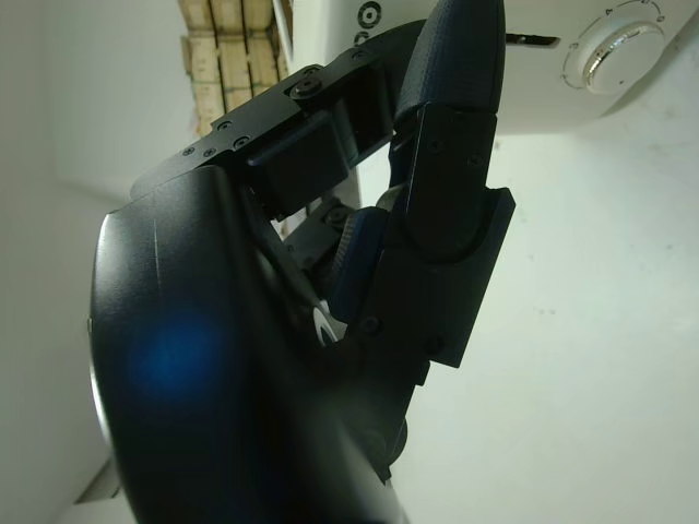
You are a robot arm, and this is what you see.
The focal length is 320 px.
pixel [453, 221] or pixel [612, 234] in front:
Pixel [453, 221]
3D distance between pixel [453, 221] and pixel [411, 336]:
2.8 cm
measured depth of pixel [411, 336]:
7.3 cm
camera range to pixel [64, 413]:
236.0 cm
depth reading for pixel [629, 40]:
11.2 cm
